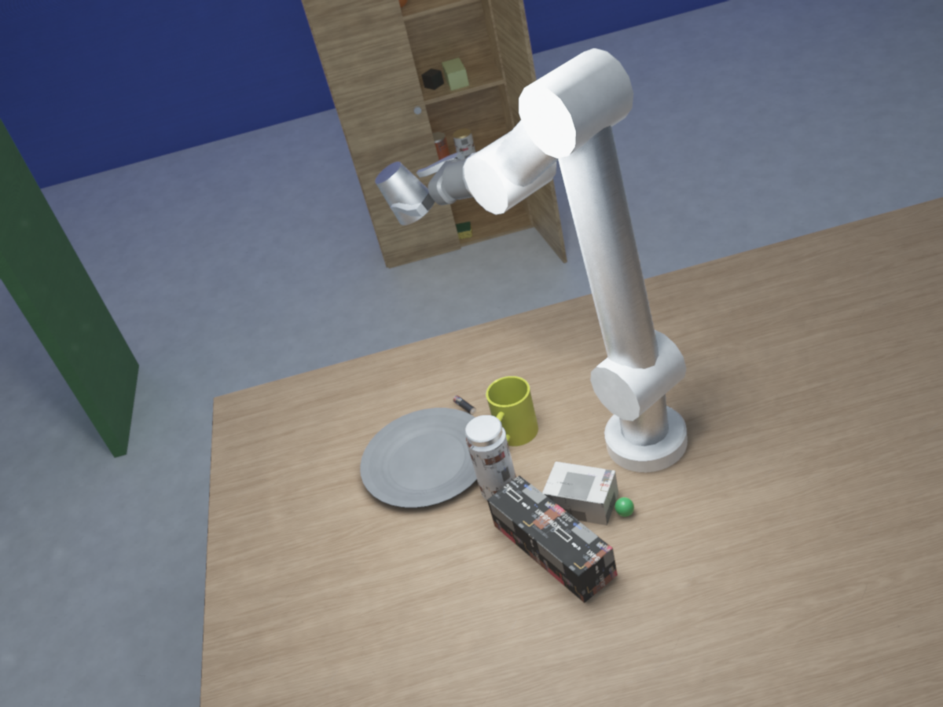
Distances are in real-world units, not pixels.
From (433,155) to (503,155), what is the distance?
199.9 centimetres

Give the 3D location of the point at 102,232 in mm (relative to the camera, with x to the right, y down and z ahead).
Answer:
(-1628, -532, 4314)

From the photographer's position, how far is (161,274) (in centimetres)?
394.4

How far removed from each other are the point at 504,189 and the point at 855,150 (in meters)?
2.588

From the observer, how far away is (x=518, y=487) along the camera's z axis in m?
1.486

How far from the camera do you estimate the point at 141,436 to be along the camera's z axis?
319.6 centimetres

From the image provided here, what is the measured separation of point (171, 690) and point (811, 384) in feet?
5.663

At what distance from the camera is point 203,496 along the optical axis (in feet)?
9.599

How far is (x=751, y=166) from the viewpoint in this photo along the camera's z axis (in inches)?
144.62

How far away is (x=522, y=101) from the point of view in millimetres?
1235

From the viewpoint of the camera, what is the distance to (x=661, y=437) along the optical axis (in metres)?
1.534

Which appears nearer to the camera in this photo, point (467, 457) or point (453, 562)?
point (453, 562)

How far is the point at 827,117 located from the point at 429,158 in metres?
1.619

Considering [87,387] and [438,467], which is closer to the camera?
[438,467]

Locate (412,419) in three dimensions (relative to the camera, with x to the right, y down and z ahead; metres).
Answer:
(-0.105, 0.117, 1.722)

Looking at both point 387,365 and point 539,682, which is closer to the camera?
point 539,682

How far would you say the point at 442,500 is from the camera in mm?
1560
